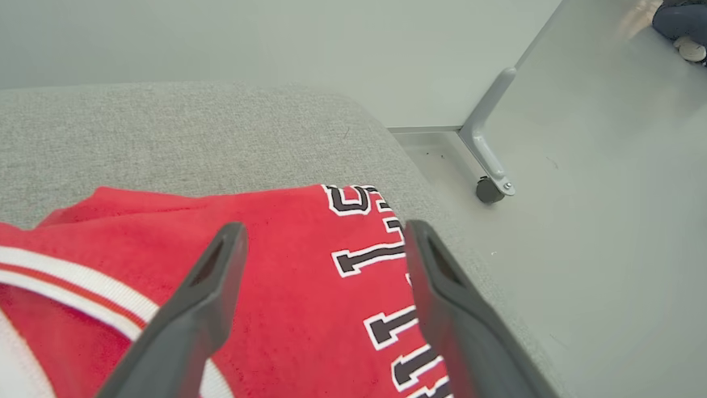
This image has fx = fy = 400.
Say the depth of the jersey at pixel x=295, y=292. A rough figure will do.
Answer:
approximately 6 in
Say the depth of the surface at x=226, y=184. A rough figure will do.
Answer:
approximately 10 in
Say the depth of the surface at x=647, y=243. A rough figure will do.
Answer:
approximately 46 in
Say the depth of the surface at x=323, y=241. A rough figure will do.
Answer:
approximately 7 in
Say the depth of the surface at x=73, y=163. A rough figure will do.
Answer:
approximately 9 in
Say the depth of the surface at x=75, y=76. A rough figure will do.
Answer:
approximately 20 in
